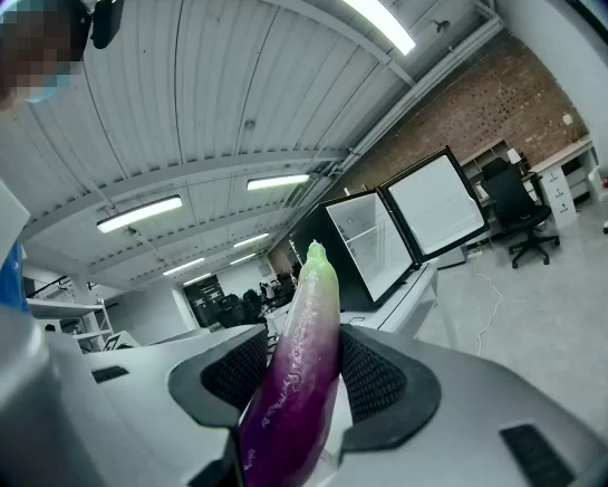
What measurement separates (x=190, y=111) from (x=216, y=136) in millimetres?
472

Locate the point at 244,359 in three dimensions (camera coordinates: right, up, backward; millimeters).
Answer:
(-29, -57, -71)

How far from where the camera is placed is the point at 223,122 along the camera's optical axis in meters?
1.557

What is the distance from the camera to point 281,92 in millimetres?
1477

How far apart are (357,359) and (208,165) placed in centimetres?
265.0

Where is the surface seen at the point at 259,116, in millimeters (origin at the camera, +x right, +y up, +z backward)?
(-527, 1503, -1691)

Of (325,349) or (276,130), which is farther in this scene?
(276,130)

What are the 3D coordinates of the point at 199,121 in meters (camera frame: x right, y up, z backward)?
(-1.119, 1.307, -1.395)

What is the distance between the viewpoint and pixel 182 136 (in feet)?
4.779

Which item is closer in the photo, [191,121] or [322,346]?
[322,346]

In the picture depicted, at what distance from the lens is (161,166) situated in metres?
1.653

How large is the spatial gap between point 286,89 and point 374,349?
2.243 meters

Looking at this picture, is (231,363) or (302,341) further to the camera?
(302,341)

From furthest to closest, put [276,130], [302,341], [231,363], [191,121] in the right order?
[276,130] → [191,121] → [302,341] → [231,363]

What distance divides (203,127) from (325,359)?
225.7cm

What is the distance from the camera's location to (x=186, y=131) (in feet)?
4.683

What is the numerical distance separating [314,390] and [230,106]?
7.144 feet

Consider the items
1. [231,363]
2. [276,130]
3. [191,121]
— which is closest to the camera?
[231,363]

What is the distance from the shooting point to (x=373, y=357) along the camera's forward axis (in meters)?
0.061

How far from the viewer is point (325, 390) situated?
0.222 feet

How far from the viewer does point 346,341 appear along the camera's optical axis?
83 millimetres

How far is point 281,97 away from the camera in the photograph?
1547 mm
